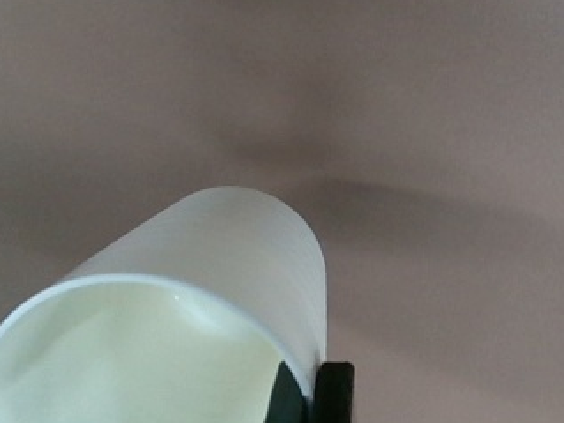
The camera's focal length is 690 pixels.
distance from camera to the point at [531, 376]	0.25 m
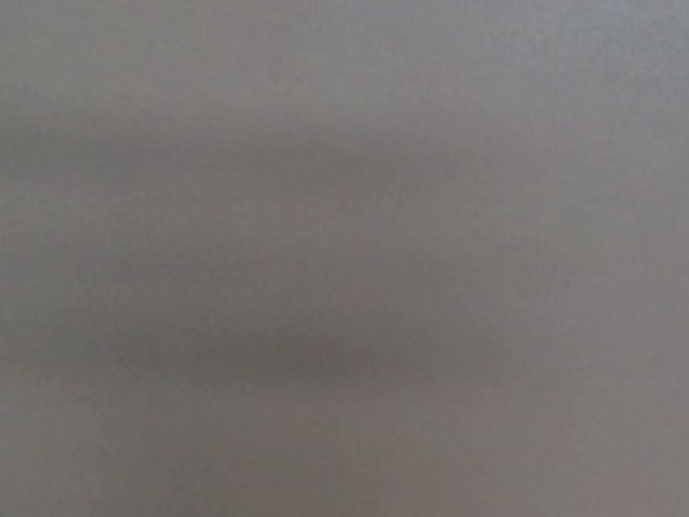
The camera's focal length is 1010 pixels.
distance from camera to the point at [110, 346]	0.61 m
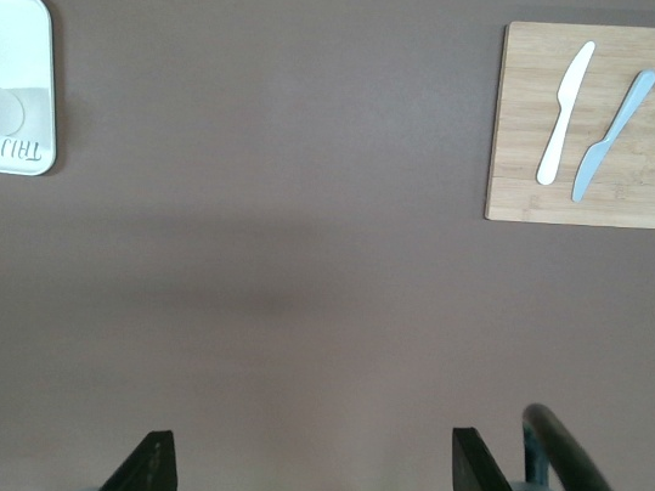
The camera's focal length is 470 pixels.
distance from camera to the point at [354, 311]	0.65 m
